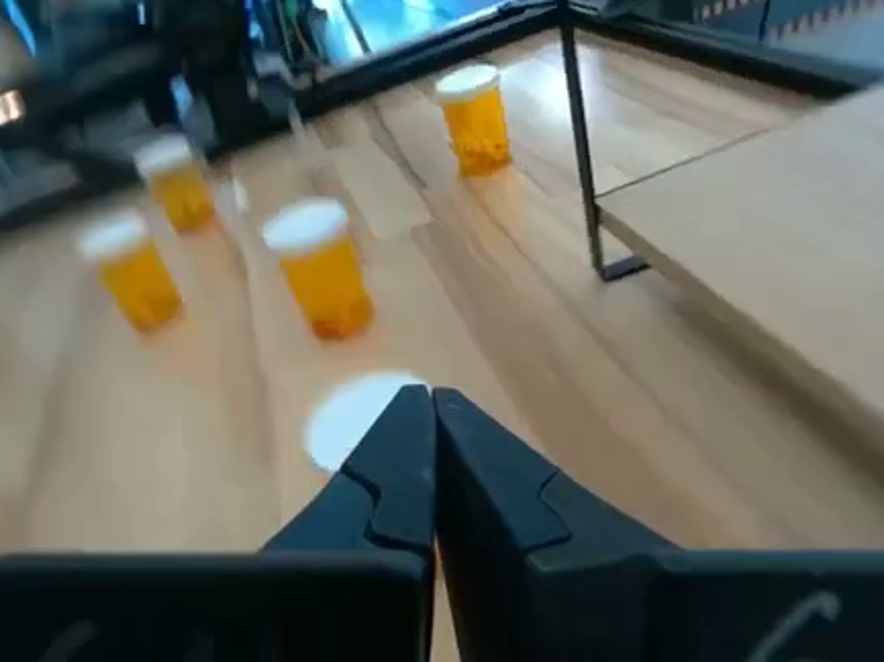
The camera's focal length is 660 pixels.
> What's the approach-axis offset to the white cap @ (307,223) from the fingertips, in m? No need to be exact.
About 0.24 m, forward only.
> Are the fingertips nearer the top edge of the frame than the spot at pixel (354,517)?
Yes.
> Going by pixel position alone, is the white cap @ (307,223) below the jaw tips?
No.
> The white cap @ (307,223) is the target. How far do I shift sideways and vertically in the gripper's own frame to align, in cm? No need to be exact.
You'd move 5 cm to the left and 3 cm down.
